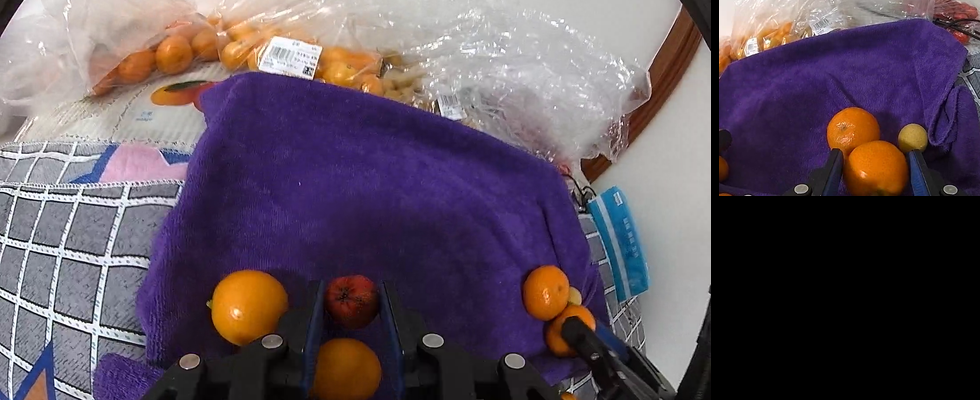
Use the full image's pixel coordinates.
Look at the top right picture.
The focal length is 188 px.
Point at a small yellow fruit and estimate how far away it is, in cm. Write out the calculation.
Location: (911, 137)
Opposite edges: (897, 139), (927, 136)
Size in the image = sqrt((927 - 897)**2 + (139 - 136)**2) = 30 px
True size ~ 2.2 cm
Depth = focal length * true size / size in the image = 188 * 2.2 / 30 = 13.8 cm
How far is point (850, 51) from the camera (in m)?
0.234
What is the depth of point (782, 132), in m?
0.179
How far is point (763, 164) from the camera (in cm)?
15.7
